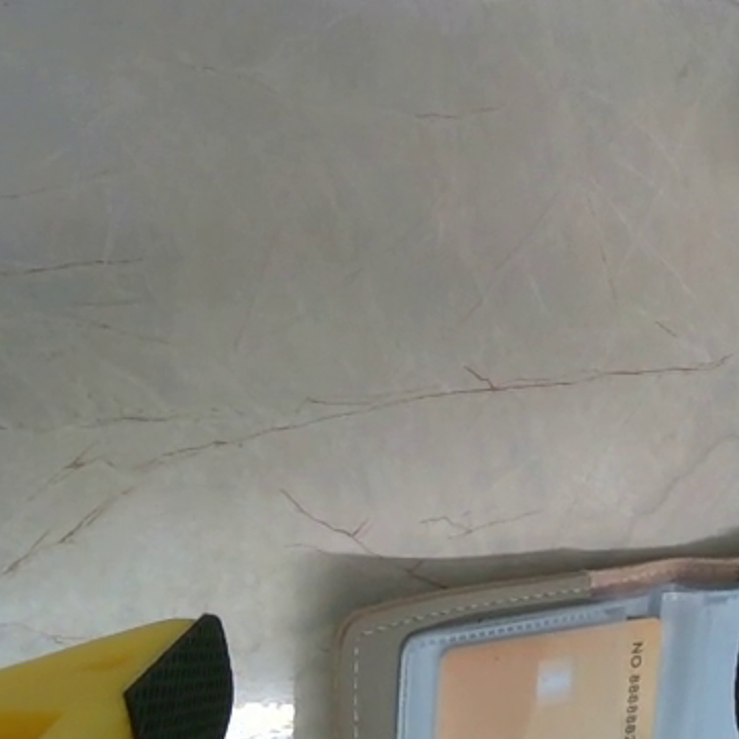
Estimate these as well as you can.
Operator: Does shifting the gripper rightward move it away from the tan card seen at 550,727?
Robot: No.
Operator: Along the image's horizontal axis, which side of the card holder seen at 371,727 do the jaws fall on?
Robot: right
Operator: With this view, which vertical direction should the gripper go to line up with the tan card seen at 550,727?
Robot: down
